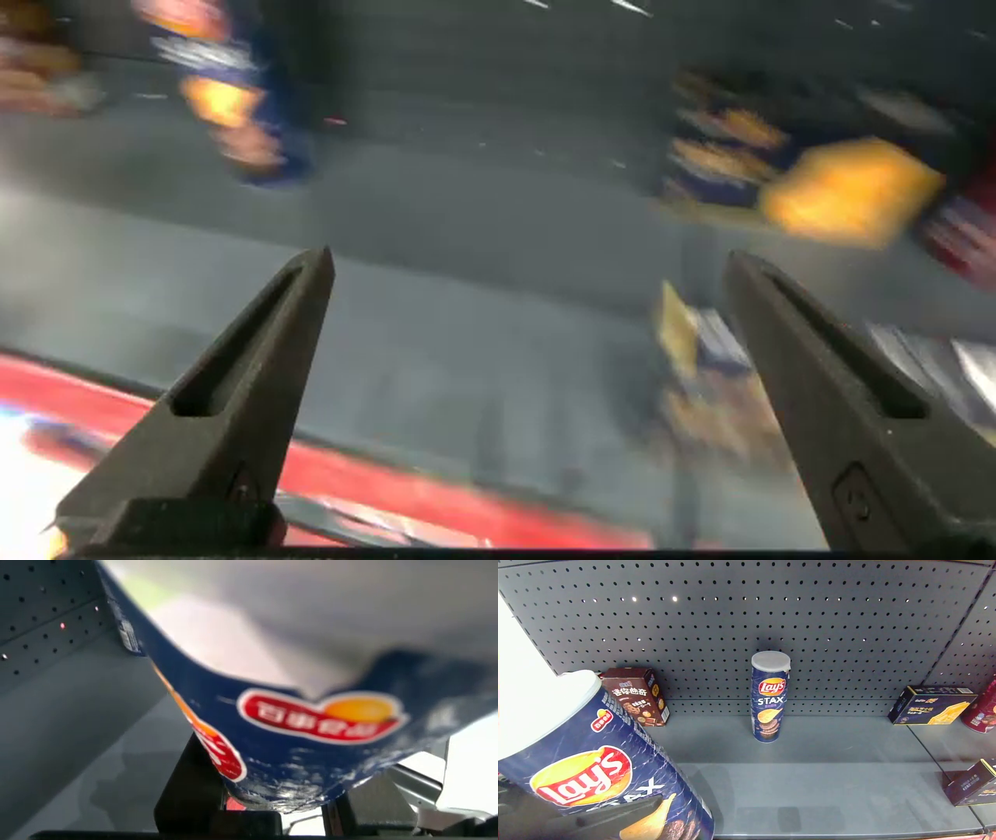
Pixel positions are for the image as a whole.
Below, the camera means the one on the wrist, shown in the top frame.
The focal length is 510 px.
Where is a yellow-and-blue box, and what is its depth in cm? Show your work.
Location: (826, 180)
Opposite edges: (806, 236), (830, 81)
Size in pixels = sqrt((830 - 806)**2 + (236 - 81)**2) = 157 px
Physical size ~ 11.4 cm
Distance from the camera = focal length * physical size / size in pixels = 510 * 11.4 / 157 = 37.0 cm
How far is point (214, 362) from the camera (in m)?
0.085
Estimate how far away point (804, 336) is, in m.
0.093
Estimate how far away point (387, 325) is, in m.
0.359
